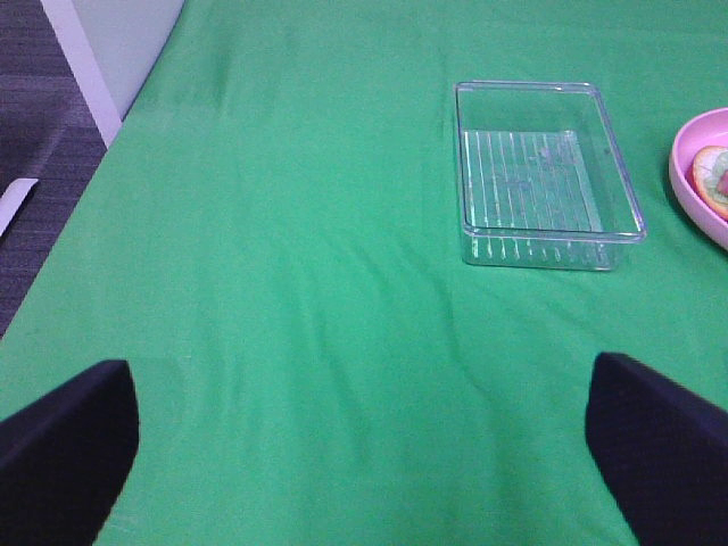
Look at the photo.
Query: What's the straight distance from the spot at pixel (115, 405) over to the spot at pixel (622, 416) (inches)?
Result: 3.8 inches
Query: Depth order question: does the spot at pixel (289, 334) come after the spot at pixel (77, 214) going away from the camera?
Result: no
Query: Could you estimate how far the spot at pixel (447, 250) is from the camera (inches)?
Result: 18.3 inches
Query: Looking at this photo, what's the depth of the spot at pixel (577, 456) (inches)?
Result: 14.0 inches
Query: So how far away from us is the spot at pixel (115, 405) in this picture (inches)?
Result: 4.3 inches
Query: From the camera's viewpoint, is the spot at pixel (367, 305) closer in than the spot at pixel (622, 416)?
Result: no
